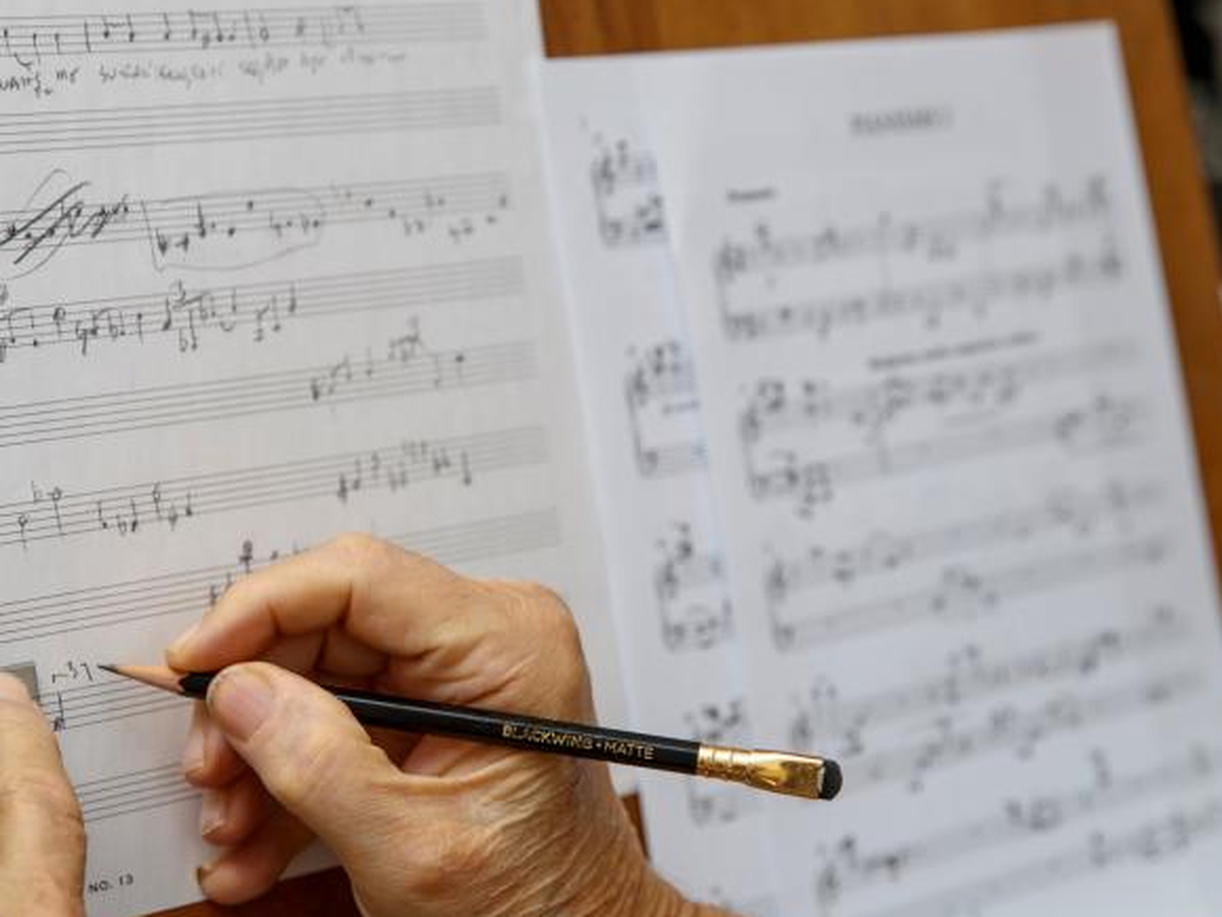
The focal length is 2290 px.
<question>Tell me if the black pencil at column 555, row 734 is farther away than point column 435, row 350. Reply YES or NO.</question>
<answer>NO</answer>
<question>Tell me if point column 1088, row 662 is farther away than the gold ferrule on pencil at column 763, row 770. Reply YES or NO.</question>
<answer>YES</answer>
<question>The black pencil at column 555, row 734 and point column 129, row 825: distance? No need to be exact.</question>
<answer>It comes to 12 cm.</answer>
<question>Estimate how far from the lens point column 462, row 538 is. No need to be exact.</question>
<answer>Roughly 66 cm.</answer>
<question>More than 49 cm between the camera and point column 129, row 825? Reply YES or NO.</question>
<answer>YES</answer>
